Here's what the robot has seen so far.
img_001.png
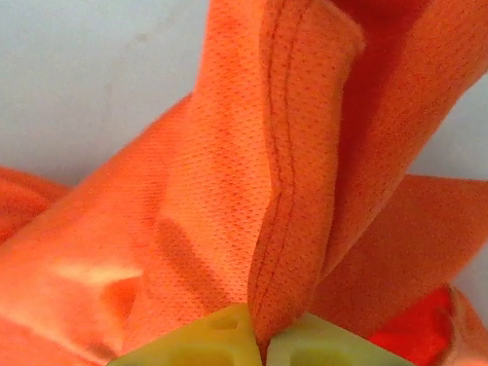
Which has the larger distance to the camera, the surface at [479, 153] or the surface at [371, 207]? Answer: the surface at [479, 153]
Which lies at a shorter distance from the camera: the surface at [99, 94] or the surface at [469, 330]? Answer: the surface at [469, 330]
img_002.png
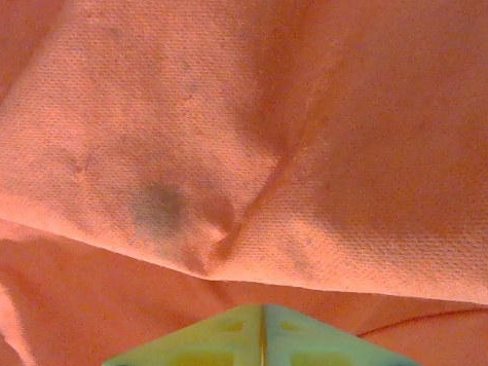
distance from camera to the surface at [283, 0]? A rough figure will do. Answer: 14 cm
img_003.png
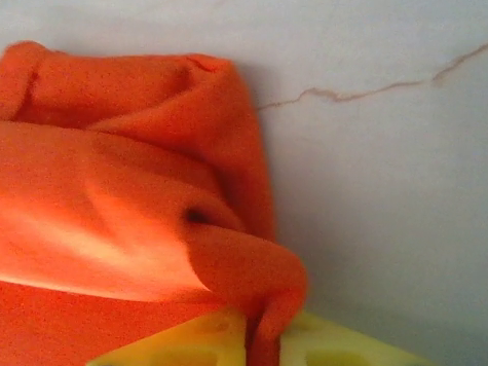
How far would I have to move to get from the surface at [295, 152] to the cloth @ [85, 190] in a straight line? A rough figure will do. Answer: 5 cm
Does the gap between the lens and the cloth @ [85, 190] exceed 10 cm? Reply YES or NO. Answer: NO
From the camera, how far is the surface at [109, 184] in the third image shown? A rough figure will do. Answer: 8 cm
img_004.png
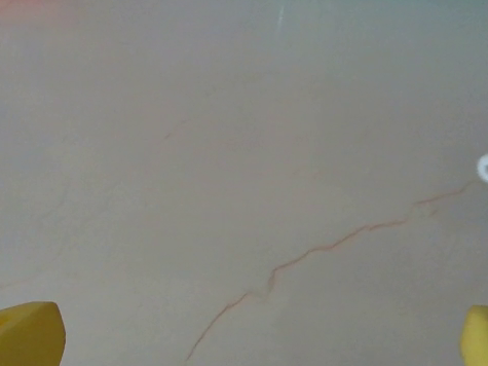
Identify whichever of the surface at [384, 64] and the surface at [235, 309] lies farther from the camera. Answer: the surface at [384, 64]
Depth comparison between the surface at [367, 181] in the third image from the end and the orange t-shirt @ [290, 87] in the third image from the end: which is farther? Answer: the orange t-shirt @ [290, 87] in the third image from the end
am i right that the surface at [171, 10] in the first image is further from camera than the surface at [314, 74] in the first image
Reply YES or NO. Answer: YES
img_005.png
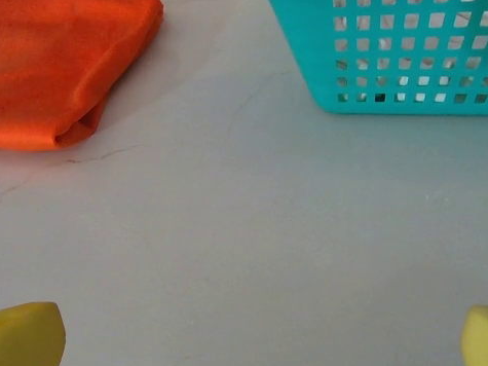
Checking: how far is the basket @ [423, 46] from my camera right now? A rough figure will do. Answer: 19 cm
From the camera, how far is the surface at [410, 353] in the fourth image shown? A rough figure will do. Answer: 15 cm
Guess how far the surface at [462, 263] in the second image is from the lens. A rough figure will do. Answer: 11 cm
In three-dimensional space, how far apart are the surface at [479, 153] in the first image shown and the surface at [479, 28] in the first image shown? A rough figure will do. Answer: 12 cm
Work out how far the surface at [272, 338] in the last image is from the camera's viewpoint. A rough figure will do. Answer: 17 cm
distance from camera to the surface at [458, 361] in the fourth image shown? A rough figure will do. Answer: 15 cm
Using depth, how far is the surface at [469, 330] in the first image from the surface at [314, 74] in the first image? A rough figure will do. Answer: 16 cm
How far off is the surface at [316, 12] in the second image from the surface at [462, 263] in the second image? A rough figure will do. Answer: 9 cm
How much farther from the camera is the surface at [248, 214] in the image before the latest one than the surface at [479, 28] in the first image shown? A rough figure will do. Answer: 10 cm
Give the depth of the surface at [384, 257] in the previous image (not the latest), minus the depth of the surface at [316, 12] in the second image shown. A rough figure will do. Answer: 3 cm
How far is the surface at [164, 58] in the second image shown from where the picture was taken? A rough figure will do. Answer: 14 cm
